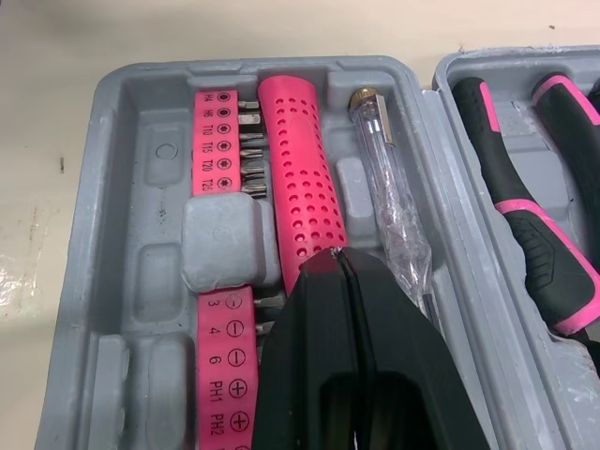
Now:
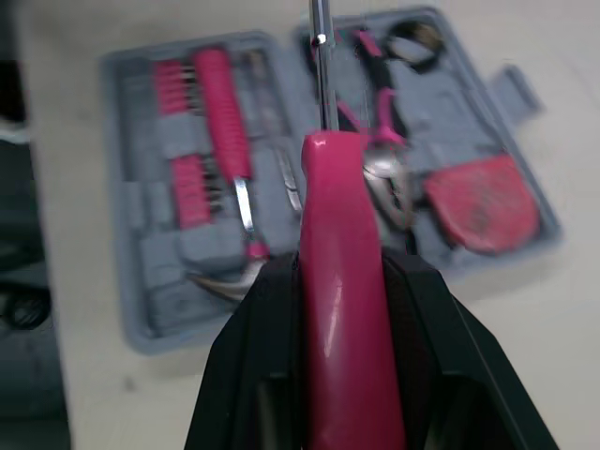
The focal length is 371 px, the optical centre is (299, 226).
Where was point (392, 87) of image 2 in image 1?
out of view
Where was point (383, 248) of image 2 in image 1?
on the gripper
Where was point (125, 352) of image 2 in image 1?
out of view
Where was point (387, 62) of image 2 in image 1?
out of view
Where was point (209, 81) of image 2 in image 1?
[292, 135]
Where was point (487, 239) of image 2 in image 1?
out of view
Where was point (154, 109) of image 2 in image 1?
[183, 173]
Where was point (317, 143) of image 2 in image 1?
moved
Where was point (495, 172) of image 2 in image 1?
out of view
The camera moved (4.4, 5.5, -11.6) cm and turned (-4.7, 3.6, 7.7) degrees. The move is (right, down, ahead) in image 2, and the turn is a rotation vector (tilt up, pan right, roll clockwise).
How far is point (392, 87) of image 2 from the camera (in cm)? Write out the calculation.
Match in image 1: out of view, so can't triangulate
Depth by eye ≈ 24.9 cm
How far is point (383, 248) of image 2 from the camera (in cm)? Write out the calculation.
Match in image 1: it moves with the camera, so can't triangulate
Depth by eye ≈ 9.4 cm
